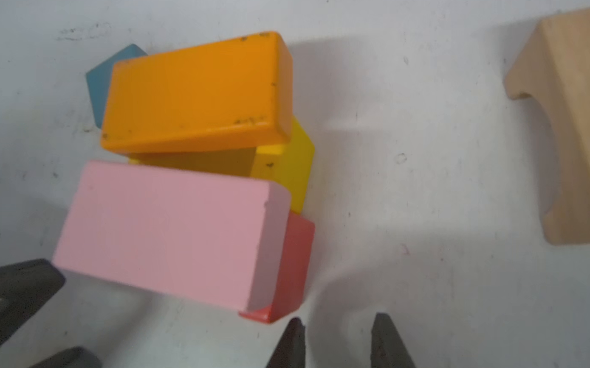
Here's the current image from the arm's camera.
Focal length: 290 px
| depth at the point at (326, 194) (inches) | 4.4 |
| lens-to-point at (163, 363) distance (inches) | 4.7 |
| the point at (576, 87) ↔ the point at (326, 194) distance (inches) | 3.2 |
| the point at (512, 334) depth (inches) | 3.2 |
| the point at (544, 344) range from camera (inches) | 3.0 |
| true distance the point at (171, 276) to the point at (512, 334) (inches) | 3.9 |
